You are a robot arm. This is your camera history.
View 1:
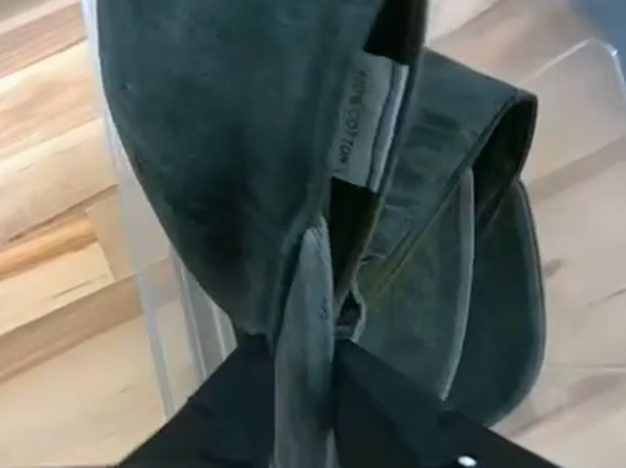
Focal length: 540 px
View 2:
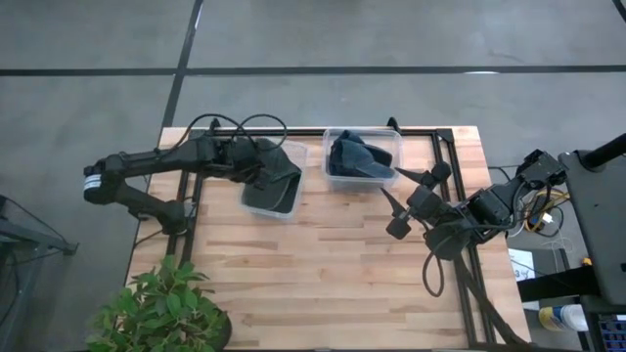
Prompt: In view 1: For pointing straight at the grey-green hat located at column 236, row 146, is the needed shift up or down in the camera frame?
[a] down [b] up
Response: b

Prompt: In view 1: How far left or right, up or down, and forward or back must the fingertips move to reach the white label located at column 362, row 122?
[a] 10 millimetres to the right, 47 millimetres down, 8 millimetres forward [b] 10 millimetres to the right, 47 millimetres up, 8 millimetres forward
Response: b

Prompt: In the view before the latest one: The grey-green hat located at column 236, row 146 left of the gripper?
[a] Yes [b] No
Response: a

